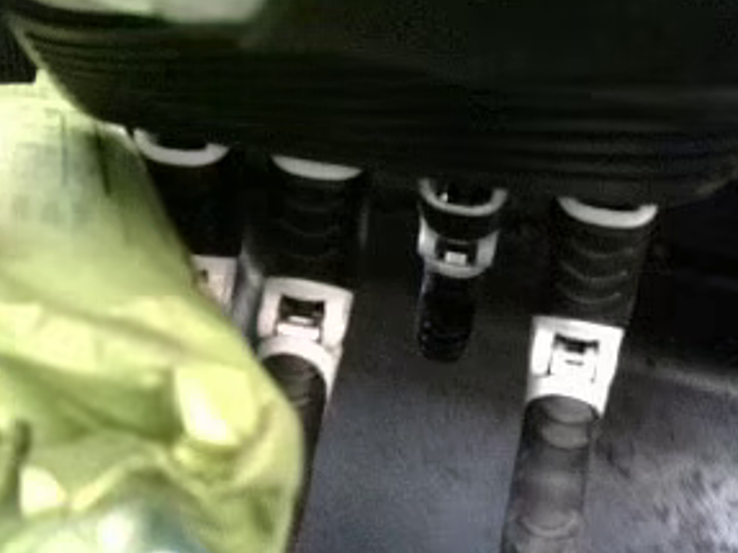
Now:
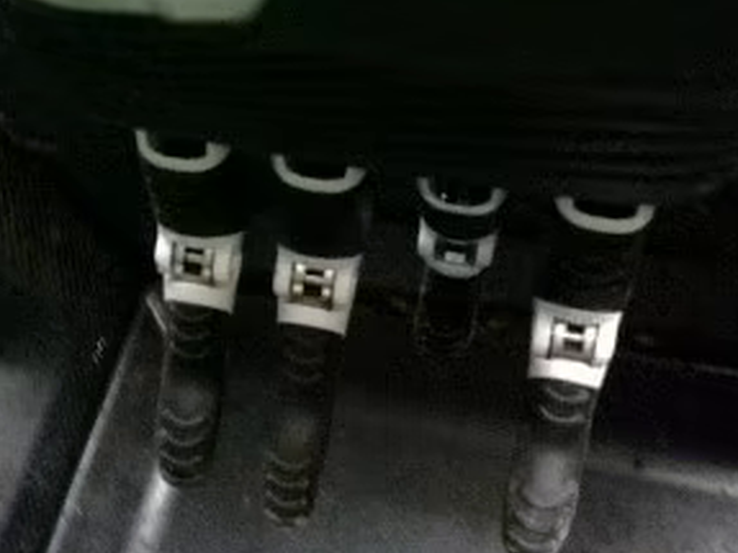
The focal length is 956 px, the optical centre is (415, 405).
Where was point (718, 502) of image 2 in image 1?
[721, 403]
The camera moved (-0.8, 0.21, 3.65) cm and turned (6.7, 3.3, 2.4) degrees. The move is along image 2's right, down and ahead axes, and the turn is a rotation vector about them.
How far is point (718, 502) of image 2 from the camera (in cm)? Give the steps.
Same point in image 1: (721, 403)
Lens distortion: too large to triangulate
Depth by eye: about 30.1 cm
